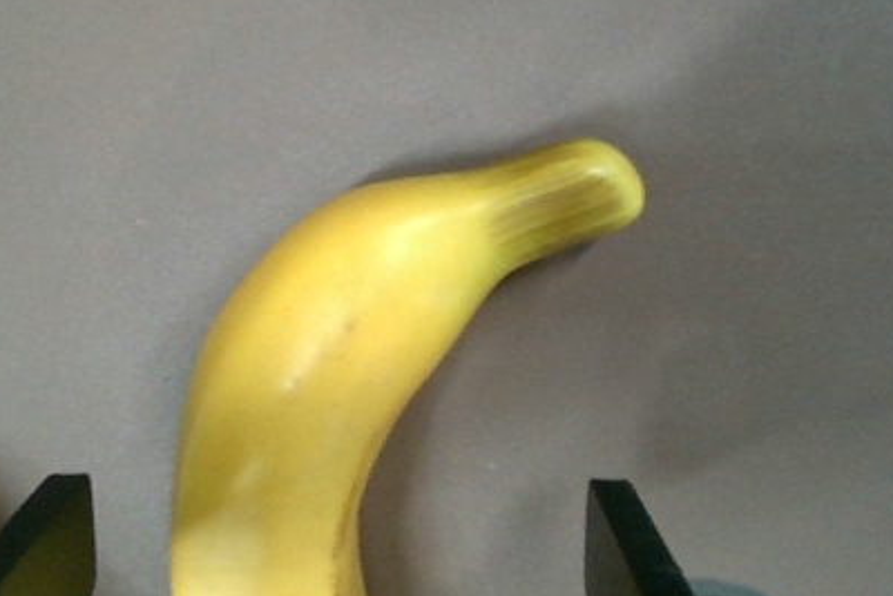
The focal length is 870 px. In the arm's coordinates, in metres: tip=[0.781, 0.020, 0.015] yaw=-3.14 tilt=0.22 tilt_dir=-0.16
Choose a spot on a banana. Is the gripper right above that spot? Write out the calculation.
Banana: pixel (318, 411)
Where the gripper would land: (339, 526)
Offset right in the picture ≈ 0.001 m
Offset up in the picture ≈ 0.028 m
Picture right, in the arm's axes = (cos(yaw), sin(yaw)) = (cos(-3.14), sin(-3.14)) = (-1.000, -0.002)
Picture up, in the arm's axes = (-sin(yaw), cos(yaw)) = (0.002, -1.000)
Move = offset right · picture right + offset up · picture up = 0.001 · (-1.000, -0.002) + 0.028 · (0.002, -1.000) = (-0.001, -0.028) m
Target = tip + move = (0.781, 0.020) + (-0.001, -0.028) = (0.780, -0.008) m
Distance to move = √((-0.001)² + (-0.028)²) = 0.028 m
Lined up (within 0.02 m)? 0.028 ≥ 0.02, so no
